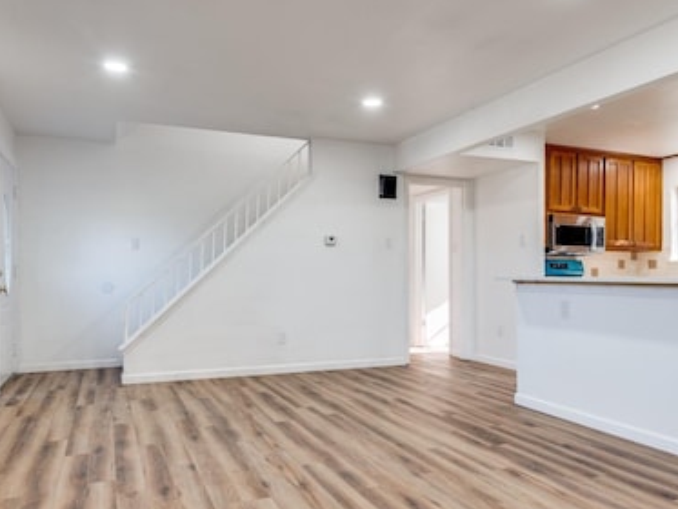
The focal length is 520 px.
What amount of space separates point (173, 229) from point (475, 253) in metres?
3.80

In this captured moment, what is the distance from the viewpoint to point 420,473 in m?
2.85

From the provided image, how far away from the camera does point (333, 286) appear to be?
239 inches

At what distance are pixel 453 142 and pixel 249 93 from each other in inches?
81.3

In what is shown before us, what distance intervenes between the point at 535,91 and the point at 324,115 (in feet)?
6.33

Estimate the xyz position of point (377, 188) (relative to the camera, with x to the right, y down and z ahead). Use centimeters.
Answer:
(44, -80, 630)

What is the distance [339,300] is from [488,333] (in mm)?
1900

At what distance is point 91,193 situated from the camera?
5972 mm

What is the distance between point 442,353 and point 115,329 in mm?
4259

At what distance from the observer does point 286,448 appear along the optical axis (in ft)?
10.6

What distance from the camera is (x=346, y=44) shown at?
3525 millimetres

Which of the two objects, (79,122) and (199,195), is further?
(199,195)

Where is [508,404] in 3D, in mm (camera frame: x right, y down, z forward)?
(1405, 1258, 4413)

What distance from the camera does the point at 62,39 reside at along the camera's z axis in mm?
3346

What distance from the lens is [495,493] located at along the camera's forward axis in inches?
102

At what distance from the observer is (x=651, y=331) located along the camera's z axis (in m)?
3.48

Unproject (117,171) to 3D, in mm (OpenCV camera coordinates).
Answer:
(-2652, -984, 6078)

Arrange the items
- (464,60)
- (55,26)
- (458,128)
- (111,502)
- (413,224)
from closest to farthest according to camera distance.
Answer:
(111,502)
(55,26)
(464,60)
(458,128)
(413,224)

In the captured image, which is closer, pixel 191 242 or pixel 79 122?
pixel 79 122

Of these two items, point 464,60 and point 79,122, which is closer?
point 464,60

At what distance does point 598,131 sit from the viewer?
5.59m

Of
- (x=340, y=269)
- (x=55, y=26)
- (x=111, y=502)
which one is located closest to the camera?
(x=111, y=502)

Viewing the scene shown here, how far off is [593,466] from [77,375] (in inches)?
195
